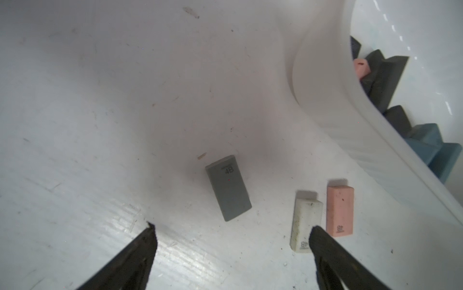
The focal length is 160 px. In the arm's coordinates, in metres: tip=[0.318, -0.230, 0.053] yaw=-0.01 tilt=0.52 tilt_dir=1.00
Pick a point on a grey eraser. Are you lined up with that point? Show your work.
Grey eraser: pixel (228, 187)
Going straight down, the gripper lands at: (217, 208)
Error right in the image ≈ 0.009 m
Error up in the image ≈ 0.015 m
Image right, in the arm's axes = (cos(yaw), sin(yaw)) = (cos(-0.01), sin(-0.01)) = (1.000, -0.010)
Image up, in the arm's axes = (-sin(yaw), cos(yaw)) = (0.010, 1.000)
Move = error right * image right + error up * image up = 0.009 * (1.000, -0.010) + 0.015 * (0.010, 1.000) = (0.009, 0.015) m
Goal = tip + move = (0.318, -0.230) + (0.009, 0.015) = (0.327, -0.215) m
Length of the move = sqrt(0.009^2 + 0.015^2) = 0.017 m
Lined up (within 0.02 m)? 0.017 < 0.02, so yes
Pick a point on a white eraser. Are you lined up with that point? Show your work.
White eraser: pixel (304, 220)
Going straight down, the gripper lands at: (217, 208)
Error right in the image ≈ 0.079 m
Error up in the image ≈ -0.019 m
Image right, in the arm's axes = (cos(yaw), sin(yaw)) = (cos(-0.01), sin(-0.01)) = (1.000, -0.010)
Image up, in the arm's axes = (-sin(yaw), cos(yaw)) = (0.010, 1.000)
Move = error right * image right + error up * image up = 0.079 * (1.000, -0.010) + (-0.019) * (0.010, 1.000) = (0.079, -0.020) m
Goal = tip + move = (0.318, -0.230) + (0.079, -0.020) = (0.397, -0.250) m
Length of the move = sqrt(0.079^2 + (-0.020)^2) = 0.081 m
Lined up (within 0.02 m)? 0.081 >= 0.02, so no
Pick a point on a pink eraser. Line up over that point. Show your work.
Pink eraser: pixel (339, 207)
Going straight down, the gripper lands at: (217, 208)
Error right in the image ≈ 0.120 m
Error up in the image ≈ -0.012 m
Image right, in the arm's axes = (cos(yaw), sin(yaw)) = (cos(-0.01), sin(-0.01)) = (1.000, -0.010)
Image up, in the arm's axes = (-sin(yaw), cos(yaw)) = (0.010, 1.000)
Move = error right * image right + error up * image up = 0.120 * (1.000, -0.010) + (-0.012) * (0.010, 1.000) = (0.120, -0.013) m
Goal = tip + move = (0.318, -0.230) + (0.120, -0.013) = (0.438, -0.243) m
Length of the move = sqrt(0.120^2 + (-0.013)^2) = 0.121 m
Lined up before the move (within 0.02 m)? 0.121 >= 0.02, so no
